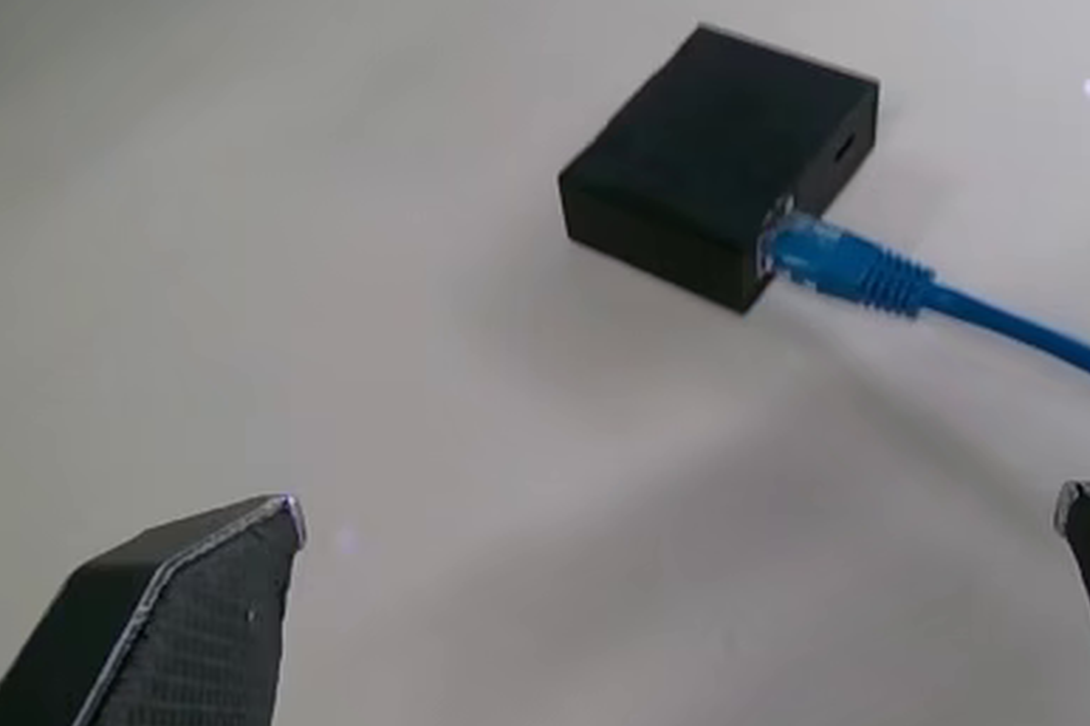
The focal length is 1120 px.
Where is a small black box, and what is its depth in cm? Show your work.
Position in the image: (749, 131)
Edges: (638, 263), (797, 58)
Apparent size = √((797 − 638)² + (263 − 58)²) = 259 px
Physical size ≈ 5.5 cm
Depth = focal length × physical size ÷ apparent size = 1120 × 5.5 ÷ 259 = 23.8 cm
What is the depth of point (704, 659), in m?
0.180
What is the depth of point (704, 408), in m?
0.212
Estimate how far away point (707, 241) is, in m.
0.212
